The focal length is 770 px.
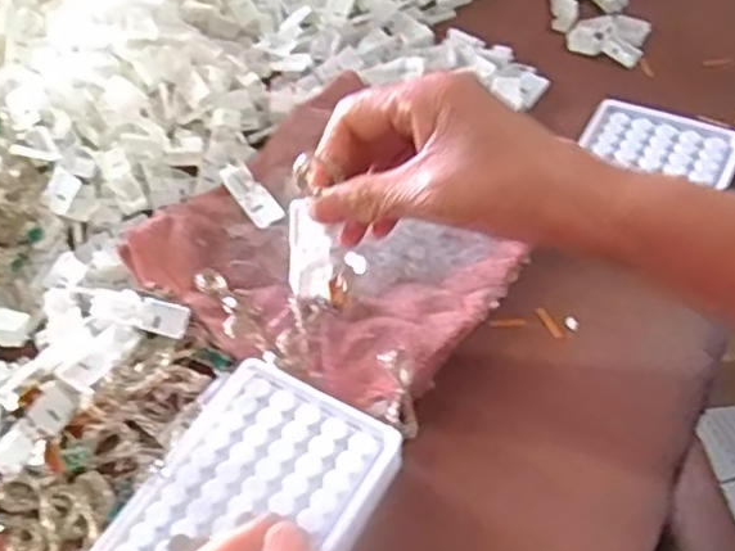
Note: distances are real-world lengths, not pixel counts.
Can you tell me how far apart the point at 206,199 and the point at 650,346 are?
0.958ft

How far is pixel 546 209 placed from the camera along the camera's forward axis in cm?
30.0

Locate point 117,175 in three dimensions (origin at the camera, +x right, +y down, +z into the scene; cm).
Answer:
(-17.7, -7.1, 53.2)

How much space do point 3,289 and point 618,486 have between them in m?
0.38

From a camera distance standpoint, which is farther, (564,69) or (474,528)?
(564,69)

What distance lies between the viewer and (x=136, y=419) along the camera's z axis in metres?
0.40

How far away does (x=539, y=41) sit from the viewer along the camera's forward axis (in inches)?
24.96

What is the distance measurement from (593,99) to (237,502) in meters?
0.41

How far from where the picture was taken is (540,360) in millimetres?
442

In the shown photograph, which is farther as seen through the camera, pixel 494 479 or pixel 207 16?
pixel 207 16

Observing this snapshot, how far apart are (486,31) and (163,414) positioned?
0.43m

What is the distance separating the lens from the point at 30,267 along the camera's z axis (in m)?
0.49

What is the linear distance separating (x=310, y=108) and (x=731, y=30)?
331 millimetres

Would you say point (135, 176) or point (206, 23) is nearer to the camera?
point (135, 176)

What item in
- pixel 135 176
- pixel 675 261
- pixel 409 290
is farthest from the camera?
pixel 135 176

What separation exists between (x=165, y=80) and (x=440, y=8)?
0.820 feet

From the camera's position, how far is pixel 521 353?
445 millimetres

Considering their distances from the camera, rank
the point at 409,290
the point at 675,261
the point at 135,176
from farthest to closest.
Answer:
the point at 135,176 → the point at 409,290 → the point at 675,261

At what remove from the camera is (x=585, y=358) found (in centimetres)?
44.3

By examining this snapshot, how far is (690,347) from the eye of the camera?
1.435 ft

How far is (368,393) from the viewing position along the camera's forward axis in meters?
0.41

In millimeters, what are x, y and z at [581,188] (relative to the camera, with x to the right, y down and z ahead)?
(81, -33, 299)

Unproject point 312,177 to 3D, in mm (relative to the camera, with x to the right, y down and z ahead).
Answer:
(-24, -42, 334)
